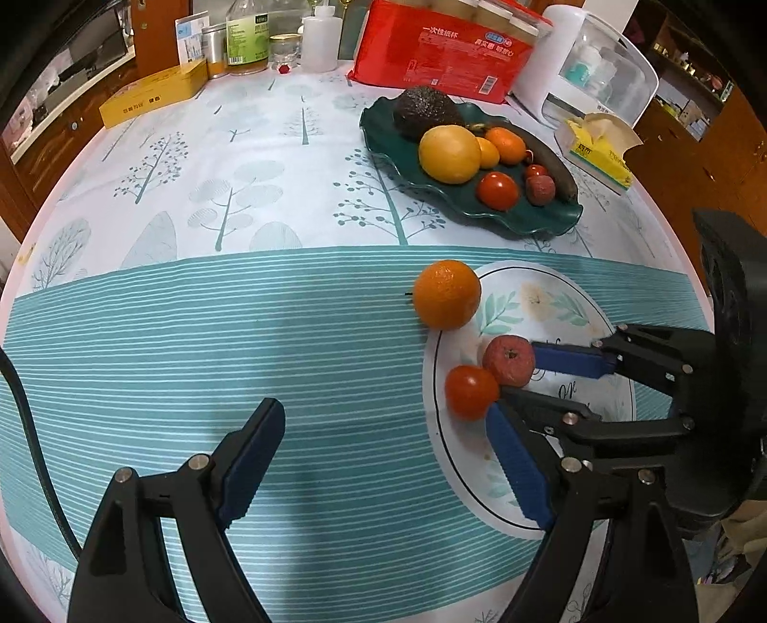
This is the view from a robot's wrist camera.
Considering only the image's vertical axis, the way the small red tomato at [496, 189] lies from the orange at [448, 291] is up.
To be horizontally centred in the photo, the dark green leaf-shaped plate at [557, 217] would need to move left.
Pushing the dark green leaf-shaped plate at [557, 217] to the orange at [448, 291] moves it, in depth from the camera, closer
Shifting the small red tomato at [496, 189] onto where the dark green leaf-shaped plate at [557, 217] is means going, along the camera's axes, 7.5 cm right, 0.7 cm down and 2.4 cm forward.
